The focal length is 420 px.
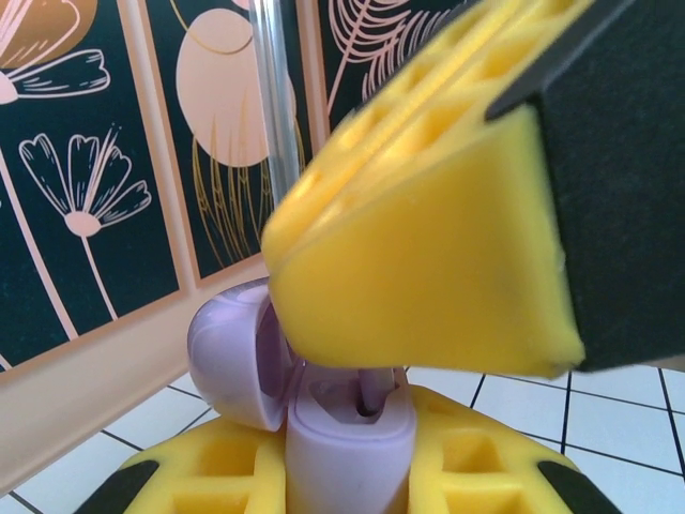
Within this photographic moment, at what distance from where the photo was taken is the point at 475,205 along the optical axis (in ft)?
0.145

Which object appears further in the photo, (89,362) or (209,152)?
(209,152)

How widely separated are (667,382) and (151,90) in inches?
30.36

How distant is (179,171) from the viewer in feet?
2.081

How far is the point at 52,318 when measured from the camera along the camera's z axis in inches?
19.61

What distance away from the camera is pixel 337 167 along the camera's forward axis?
0.069 m

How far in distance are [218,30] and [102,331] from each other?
49.4 cm

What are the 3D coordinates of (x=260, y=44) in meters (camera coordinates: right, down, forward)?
(-0.141, -0.381, 0.746)

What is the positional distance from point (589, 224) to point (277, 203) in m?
0.810

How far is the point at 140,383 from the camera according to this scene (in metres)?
0.603

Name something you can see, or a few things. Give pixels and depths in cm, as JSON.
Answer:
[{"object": "case", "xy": [348, 450], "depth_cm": 5.8}]

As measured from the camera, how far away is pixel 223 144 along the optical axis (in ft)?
2.314

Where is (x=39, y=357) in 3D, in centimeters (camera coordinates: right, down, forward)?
(-35.1, 11.4, 48.8)

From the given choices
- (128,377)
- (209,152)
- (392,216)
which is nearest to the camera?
(392,216)

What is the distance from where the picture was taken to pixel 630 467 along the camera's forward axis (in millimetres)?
402

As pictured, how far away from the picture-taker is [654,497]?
37.1cm

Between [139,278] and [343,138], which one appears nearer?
[343,138]

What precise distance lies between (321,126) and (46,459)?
633 millimetres
